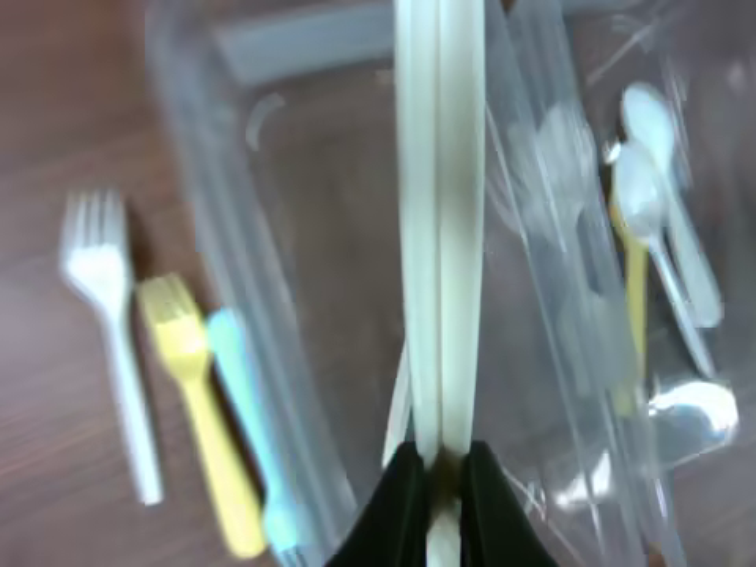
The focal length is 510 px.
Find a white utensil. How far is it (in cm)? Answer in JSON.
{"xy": [648, 123], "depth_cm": 32.6}
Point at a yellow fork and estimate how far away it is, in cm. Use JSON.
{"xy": [172, 315], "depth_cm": 27.5}
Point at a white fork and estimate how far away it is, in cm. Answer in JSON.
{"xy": [95, 237], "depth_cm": 26.8}
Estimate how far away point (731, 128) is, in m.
0.346
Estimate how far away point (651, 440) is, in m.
0.338
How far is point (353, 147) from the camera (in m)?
0.296
